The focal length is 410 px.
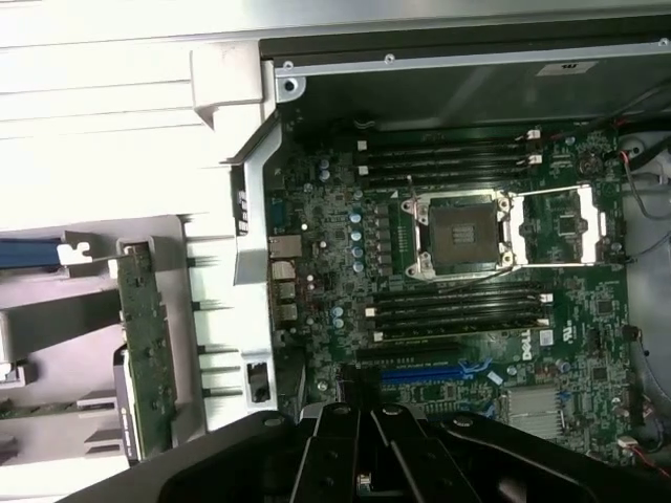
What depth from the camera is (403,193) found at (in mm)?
352

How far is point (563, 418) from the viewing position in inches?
13.98

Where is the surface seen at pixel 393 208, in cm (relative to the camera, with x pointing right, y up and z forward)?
(5.0, 4.2, 35.2)

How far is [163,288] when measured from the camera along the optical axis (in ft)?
1.200

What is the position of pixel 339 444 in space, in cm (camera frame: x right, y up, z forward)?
(0.1, -4.0, 8.8)

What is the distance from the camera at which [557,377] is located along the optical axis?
14.11 inches

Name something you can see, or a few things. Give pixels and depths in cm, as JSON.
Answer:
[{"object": "gpu", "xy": [144, 351], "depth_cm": 30.5}]

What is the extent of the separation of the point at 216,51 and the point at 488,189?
247 mm

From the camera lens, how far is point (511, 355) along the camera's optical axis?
357 millimetres

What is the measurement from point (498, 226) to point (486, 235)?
12mm

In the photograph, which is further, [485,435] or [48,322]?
[48,322]

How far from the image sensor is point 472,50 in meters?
0.202

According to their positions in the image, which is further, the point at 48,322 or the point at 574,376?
the point at 574,376

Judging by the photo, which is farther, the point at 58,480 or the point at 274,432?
the point at 58,480

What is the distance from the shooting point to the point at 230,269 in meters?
0.370

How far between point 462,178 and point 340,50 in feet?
0.616

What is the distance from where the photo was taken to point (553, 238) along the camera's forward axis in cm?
35.5

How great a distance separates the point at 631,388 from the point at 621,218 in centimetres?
15.0
